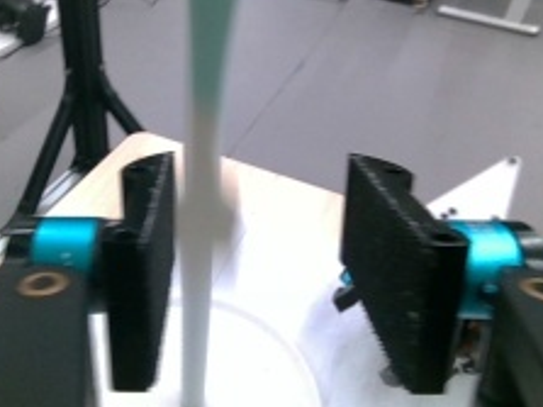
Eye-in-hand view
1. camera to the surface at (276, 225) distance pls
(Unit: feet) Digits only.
2
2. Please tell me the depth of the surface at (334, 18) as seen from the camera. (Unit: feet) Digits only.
9
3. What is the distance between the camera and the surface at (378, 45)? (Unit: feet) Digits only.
8
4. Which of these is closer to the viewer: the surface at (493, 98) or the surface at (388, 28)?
surface at (493, 98)
